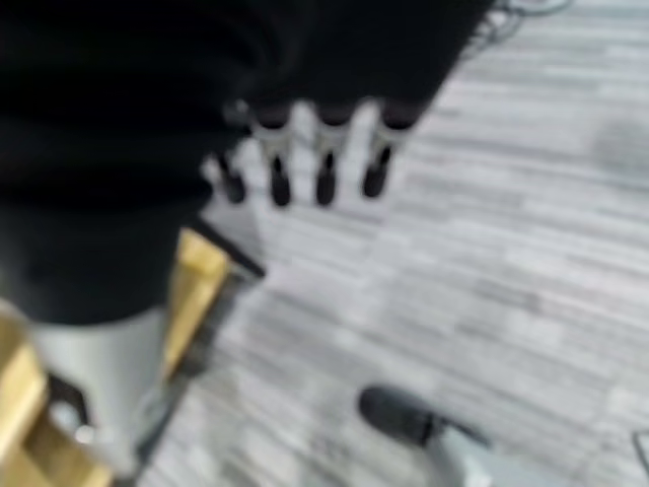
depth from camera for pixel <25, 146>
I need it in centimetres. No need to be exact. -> 7 cm.
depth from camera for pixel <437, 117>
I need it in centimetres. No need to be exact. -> 75 cm.
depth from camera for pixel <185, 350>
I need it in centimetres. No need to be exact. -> 73 cm.
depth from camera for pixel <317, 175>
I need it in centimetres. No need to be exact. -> 16 cm.
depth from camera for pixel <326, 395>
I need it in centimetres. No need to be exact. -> 59 cm.
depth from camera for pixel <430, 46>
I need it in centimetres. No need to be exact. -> 8 cm.
